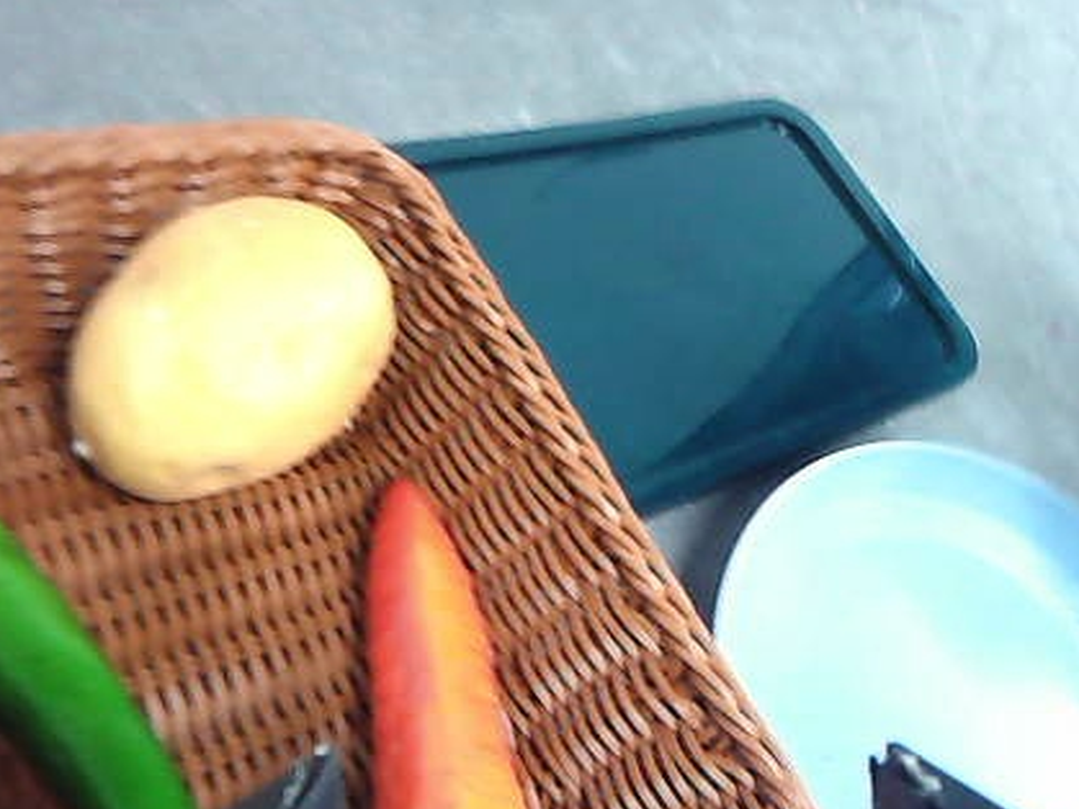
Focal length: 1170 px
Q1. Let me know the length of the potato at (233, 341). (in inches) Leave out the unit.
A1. 3.5

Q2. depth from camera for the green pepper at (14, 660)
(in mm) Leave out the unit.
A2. 250

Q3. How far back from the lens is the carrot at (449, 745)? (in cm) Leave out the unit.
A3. 27.9

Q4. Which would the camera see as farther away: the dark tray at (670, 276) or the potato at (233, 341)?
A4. dark tray

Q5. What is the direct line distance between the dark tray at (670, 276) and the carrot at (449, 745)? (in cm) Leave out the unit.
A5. 24.7

